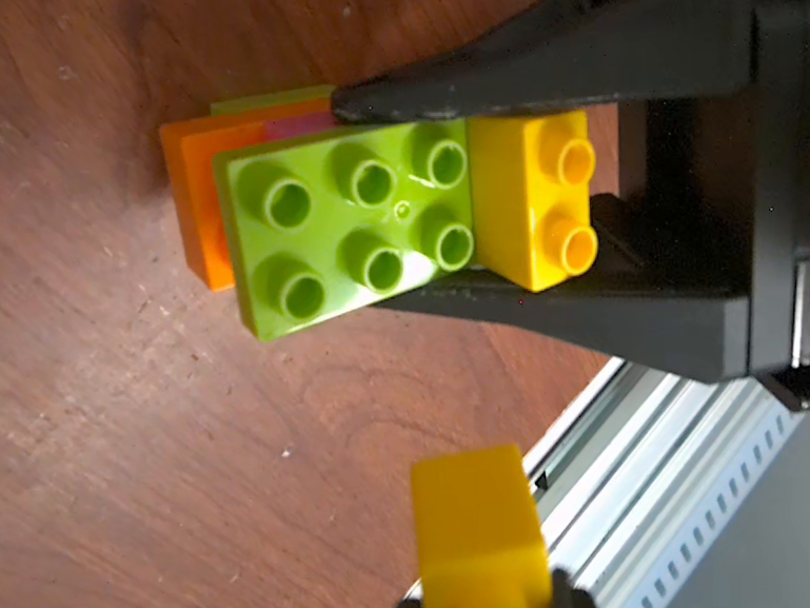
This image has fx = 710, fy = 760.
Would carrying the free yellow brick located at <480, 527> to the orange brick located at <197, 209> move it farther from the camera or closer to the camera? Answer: farther
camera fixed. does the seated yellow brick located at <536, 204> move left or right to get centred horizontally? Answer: left
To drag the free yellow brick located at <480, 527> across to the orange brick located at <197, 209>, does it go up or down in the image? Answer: up
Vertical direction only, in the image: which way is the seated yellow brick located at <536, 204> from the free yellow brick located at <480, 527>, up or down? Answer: up
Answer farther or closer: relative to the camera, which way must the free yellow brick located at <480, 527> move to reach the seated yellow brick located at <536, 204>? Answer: farther
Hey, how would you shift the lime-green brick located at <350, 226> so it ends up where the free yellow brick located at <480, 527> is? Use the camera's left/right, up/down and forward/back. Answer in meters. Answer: right by 0.027, then down by 0.032, then back by 0.055
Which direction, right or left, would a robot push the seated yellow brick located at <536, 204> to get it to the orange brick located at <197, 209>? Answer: left
